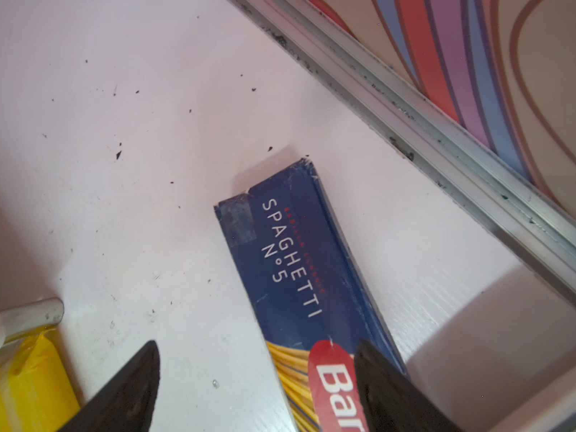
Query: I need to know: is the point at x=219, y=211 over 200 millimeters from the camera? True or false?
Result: false
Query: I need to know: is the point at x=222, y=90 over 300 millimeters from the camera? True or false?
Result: false
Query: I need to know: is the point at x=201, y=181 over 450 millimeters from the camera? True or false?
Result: false
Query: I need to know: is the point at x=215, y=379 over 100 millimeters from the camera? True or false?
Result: true
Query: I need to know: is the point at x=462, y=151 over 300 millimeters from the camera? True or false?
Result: false
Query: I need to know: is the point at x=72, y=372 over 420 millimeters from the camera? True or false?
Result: false
